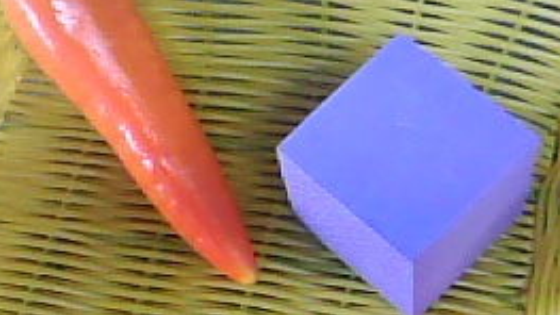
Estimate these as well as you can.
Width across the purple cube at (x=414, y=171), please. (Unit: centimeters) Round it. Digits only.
8

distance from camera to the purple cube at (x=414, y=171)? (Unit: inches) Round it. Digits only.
13

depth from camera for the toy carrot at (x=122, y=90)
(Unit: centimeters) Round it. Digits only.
37

